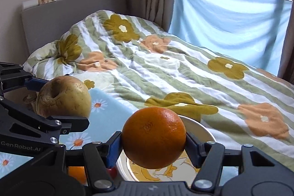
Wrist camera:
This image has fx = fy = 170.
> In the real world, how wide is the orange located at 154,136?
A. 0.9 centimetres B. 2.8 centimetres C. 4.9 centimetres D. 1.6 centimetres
C
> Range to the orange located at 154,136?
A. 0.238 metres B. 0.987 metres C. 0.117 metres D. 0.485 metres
C
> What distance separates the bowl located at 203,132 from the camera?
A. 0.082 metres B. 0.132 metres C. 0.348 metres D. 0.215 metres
C
